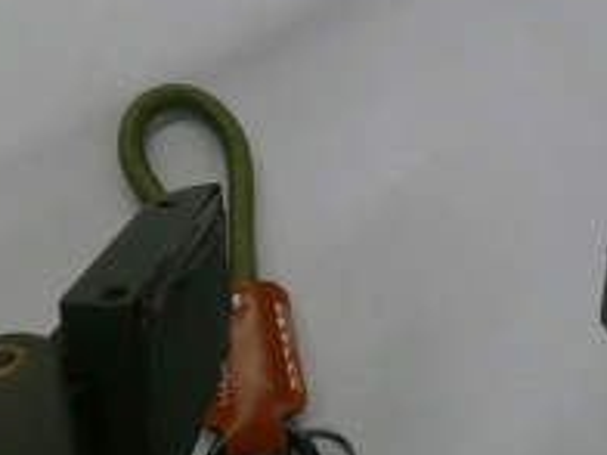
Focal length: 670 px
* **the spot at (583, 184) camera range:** 19.4 centimeters
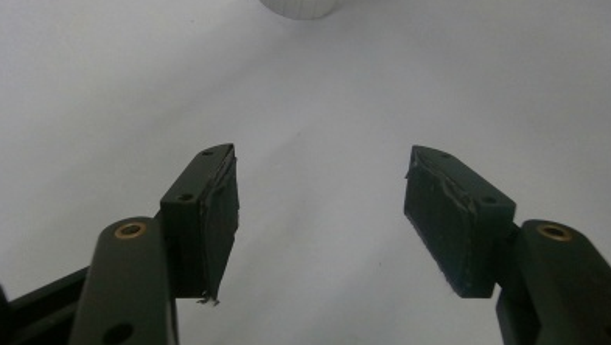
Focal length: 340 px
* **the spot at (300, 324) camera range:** 14.8 centimeters
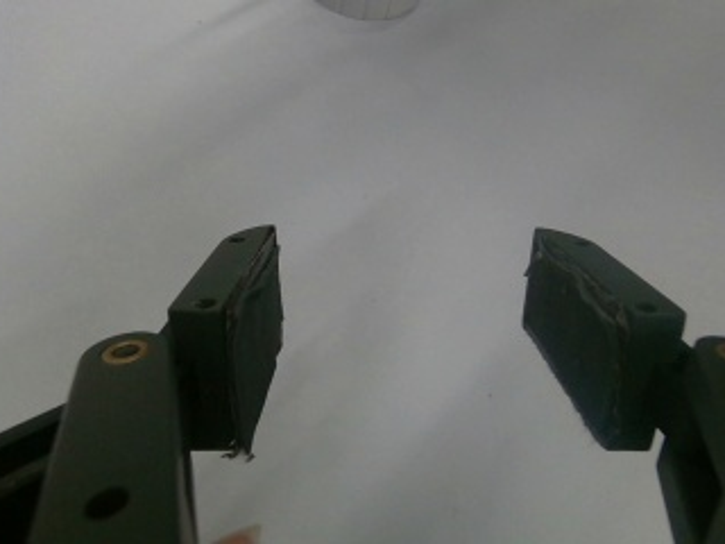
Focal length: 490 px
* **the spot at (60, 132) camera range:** 16.6 centimeters
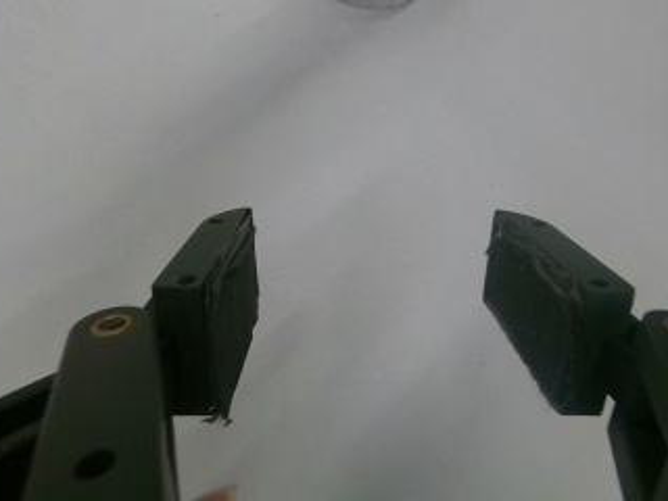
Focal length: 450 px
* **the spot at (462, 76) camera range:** 19.6 centimeters
